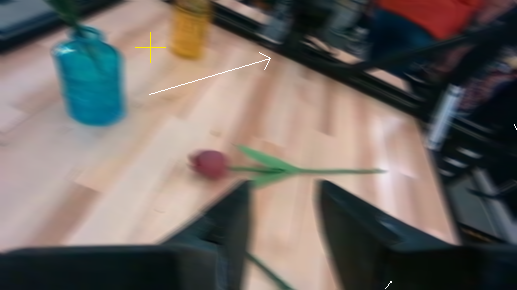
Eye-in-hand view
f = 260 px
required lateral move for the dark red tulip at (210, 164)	left
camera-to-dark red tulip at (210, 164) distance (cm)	31.9
